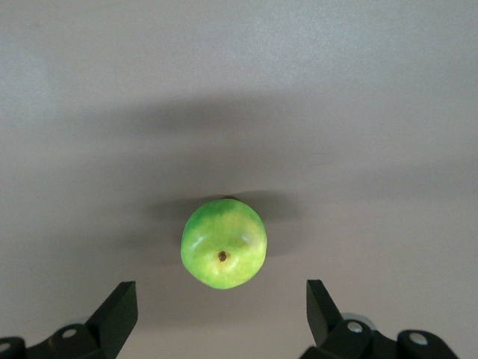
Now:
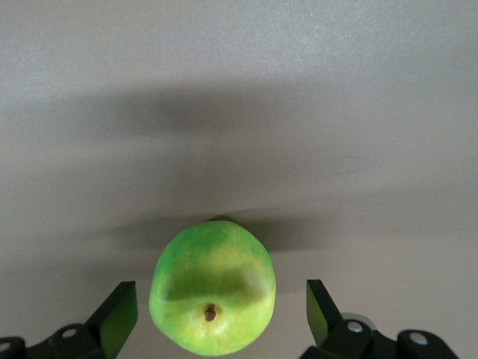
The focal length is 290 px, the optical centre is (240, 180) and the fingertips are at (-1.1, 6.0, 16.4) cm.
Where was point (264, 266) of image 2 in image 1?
[259, 226]
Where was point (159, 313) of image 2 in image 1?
[189, 256]
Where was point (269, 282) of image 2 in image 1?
[262, 236]
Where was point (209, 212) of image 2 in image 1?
[215, 193]
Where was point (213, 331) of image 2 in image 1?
[225, 269]
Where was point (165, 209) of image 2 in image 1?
[178, 192]
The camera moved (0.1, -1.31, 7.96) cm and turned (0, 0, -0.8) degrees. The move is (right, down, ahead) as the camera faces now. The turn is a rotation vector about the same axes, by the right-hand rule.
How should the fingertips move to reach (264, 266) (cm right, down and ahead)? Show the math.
Same point in image 1: (259, 226)
Lens distortion: small
With the camera's turn undone = (259, 226) rotated by (0, 0, 0.8) degrees = (258, 226)
Disparity in y = 226 - 266 = -40 px
Pixels from centre = 226 - 180 = 46 px
Depth = (focal length × move down - pixels from centre × move ahead) / disparity = (290 × (-1.31) - 46 × 7.96) / (-40) = (-379.9 - 366.16) / (-40) = -746.06 / (-40) = 18.7 cm
Right of the camera = (x - centre x) × depth / focal length = (264 - 240) × 18.7 / 290 = 1.5 cm
Down from the camera = (y - centre y) × depth / focal length = (266 - 180) × 18.7 / 290 = 5.5 cm
Offset = (right, down, depth) - fingertips = (1.5, 5.5, 18.7) - (-1.1, 6.0, 16.4) = (2.6, -0.5, 2.3) cm
Would closing now pinch that exact spot? no
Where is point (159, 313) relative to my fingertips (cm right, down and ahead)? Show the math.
Same point in image 1: (189, 256)
Lens distortion: small
With the camera's turn undone = (189, 256) rotated by (0, 0, 0.8) degrees = (188, 255)
Disparity in y = 255 - 313 = -58 px
Pixels from centre = 255 - 180 = 75 px
Depth = (focal length × move down - pixels from centre × move ahead) / disparity = (290 × (-1.31) - 75 × 7.96) / (-58) = (-379.9 - 597) / (-58) = -976.9 / (-58) = 16.8 cm
Right of the camera = (x - centre x) × depth / focal length = (159 - 240) × 16.8 / 290 = -4.7 cm
Down from the camera = (y - centre y) × depth / focal length = (313 - 180) × 16.8 / 290 = 7.7 cm
Offset = (right, down, depth) - fingertips = (-4.7, 7.7, 16.8) - (-1.1, 6.0, 16.4) = (-3.6, 1.7, 0.4) cm
Would closing now pinch that exact spot? maybe
